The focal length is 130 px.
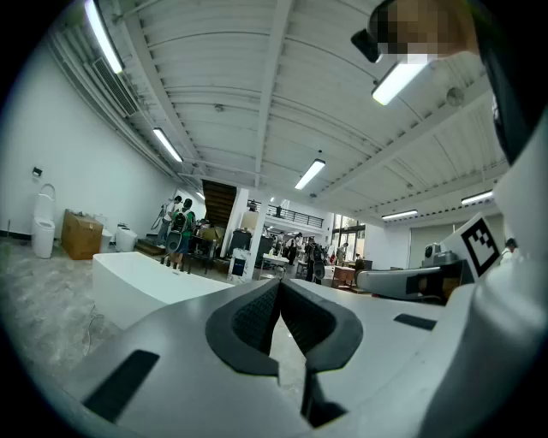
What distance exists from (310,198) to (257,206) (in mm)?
2962

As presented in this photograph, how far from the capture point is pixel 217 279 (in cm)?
276.0

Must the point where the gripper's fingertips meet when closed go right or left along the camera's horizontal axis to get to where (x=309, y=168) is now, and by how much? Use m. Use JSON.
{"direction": "right", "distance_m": 0.580}

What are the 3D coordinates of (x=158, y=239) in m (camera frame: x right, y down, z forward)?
(-3.577, 0.717, 3.062)

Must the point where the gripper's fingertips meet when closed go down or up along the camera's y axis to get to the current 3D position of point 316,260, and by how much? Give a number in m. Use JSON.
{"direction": "down", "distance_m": 1.095}

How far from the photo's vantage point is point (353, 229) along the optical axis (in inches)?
214.85

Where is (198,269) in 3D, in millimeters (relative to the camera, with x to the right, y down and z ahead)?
(-2090, 1424, 2963)

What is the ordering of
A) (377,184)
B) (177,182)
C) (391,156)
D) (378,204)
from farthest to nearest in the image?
1. (177,182)
2. (378,204)
3. (377,184)
4. (391,156)

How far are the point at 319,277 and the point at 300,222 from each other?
279.9 centimetres

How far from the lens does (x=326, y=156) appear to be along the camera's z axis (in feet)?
7.322

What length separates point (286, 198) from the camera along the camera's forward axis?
4.137 metres

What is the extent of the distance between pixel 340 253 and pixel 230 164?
5.385 meters

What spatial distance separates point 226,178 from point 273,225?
2751 mm

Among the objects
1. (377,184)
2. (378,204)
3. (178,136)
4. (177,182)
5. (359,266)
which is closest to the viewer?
(178,136)

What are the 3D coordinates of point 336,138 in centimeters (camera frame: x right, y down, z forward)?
(92.3, -122.9, 173.6)

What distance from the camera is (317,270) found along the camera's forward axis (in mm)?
3088

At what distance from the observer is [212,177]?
3774mm

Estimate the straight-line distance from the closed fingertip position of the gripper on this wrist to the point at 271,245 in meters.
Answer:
4.016

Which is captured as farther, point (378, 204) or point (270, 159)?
point (378, 204)

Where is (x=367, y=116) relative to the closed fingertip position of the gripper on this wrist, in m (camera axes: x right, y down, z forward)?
(1.159, -1.341, 1.093)

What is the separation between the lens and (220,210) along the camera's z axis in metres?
5.090

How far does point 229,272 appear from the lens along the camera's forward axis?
2994mm

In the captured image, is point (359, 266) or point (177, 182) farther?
point (359, 266)

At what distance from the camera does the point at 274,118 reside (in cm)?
164.9

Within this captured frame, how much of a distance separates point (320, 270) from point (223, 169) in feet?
13.074

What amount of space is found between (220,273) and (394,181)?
487.5cm

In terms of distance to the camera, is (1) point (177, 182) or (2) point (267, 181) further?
(1) point (177, 182)
